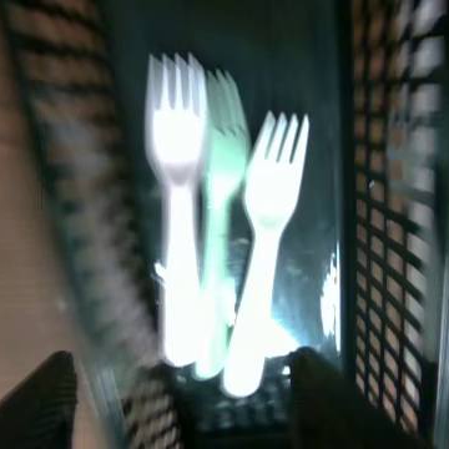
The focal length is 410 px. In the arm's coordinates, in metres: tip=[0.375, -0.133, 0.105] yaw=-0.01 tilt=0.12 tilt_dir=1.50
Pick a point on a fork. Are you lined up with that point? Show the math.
Fork: at (278, 155)
Spot straight below the gripper: (193, 219)
Error right in the picture ≈ 0.039 m
Error up in the picture ≈ 0.033 m
Picture right, in the arm's axes = (cos(yaw), sin(yaw)) = (cos(-0.01), sin(-0.01)) = (1.000, -0.010)
Picture up, in the arm's axes = (-sin(yaw), cos(yaw)) = (0.010, 1.000)
Move = error right * picture right + error up * picture up = 0.039 * (1.000, -0.010) + 0.033 * (0.010, 1.000) = (0.039, 0.033) m
Goal = tip + move = (0.375, -0.133) + (0.039, 0.033) = (0.414, -0.100) m
Length of the move = sqrt(0.039^2 + 0.033^2) = 0.051 m
Lined up (within 0.02 m)? 0.051 >= 0.02, so no
